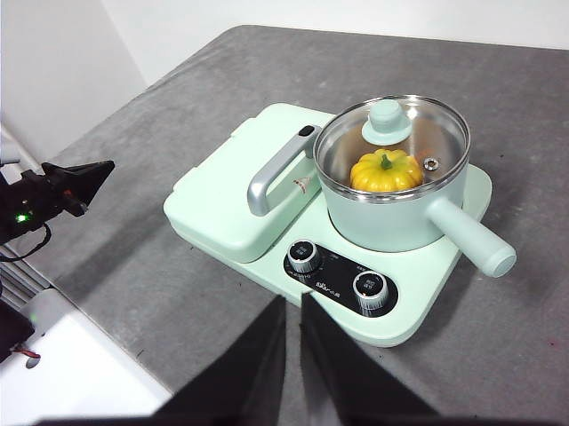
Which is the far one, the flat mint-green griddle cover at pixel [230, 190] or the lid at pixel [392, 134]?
The flat mint-green griddle cover.

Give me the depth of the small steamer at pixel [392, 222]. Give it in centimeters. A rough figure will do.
39 cm.

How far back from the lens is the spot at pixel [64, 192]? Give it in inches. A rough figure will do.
20 in.

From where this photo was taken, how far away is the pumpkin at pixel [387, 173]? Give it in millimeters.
439 mm.

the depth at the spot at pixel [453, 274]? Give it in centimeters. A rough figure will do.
46 cm.

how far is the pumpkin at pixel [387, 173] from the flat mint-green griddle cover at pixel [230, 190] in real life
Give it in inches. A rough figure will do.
8 in.

